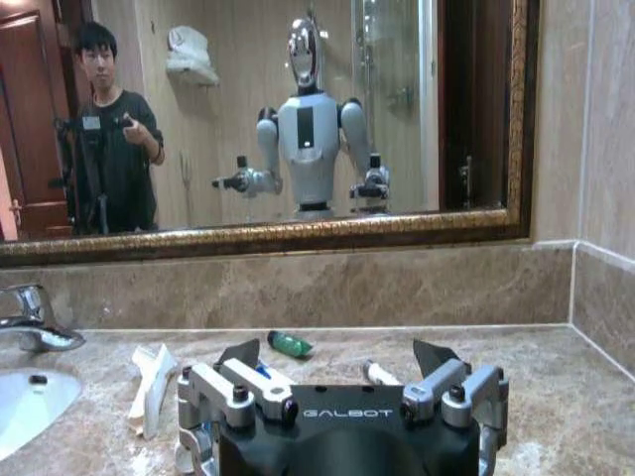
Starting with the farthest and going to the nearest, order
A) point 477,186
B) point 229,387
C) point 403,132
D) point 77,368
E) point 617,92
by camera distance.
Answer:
point 403,132 → point 477,186 → point 77,368 → point 617,92 → point 229,387

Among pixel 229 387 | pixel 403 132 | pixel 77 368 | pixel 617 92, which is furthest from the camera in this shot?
pixel 403 132

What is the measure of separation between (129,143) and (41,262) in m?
0.937

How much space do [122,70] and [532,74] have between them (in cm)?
242.7

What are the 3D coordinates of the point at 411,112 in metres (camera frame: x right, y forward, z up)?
(0.781, 2.797, 0.866)

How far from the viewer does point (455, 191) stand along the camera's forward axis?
1658 mm

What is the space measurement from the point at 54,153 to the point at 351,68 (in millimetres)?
2300

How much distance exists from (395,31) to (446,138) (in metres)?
1.453

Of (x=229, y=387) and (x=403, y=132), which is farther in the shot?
(x=403, y=132)

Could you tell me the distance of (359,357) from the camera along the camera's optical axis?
593 mm

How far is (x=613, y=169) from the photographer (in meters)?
0.509

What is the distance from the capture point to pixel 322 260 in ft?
2.237

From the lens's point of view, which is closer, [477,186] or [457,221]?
[457,221]

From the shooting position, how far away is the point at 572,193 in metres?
0.592

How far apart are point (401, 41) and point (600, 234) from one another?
2.545m

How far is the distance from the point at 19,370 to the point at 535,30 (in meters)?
1.153

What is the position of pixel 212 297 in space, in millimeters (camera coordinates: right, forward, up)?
(-248, 733, -89)

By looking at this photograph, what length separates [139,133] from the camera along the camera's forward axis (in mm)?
1514

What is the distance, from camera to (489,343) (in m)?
0.594

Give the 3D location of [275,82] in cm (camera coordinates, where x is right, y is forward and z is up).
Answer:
(-44.1, 306.6, 116.2)

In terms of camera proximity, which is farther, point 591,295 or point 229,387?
point 591,295

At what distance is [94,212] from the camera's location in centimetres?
161.0

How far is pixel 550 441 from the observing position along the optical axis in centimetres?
39.2
